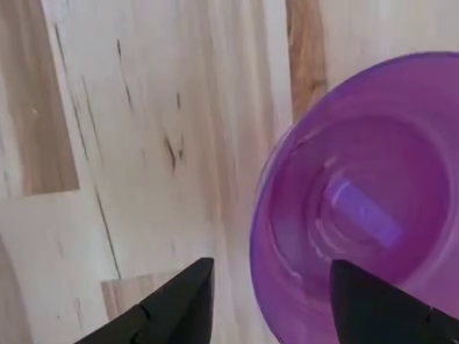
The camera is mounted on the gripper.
Q1. The purple bowl @ (418, 178) is the target. How far do I shift sideways and vertically to align? Use a full sentence.
A1. Lining up the fingers on the purple bowl @ (418, 178) means moving them 2.8 inches to the right and 0.4 inches up.

Q2. What is the projected distance from the fingertips to the purple bowl @ (418, 178) along the approach direction? Use a full sentence.
A2. Projected onto the approach axis, the distance from the fingertips to the purple bowl @ (418, 178) comes to 3.0 inches.

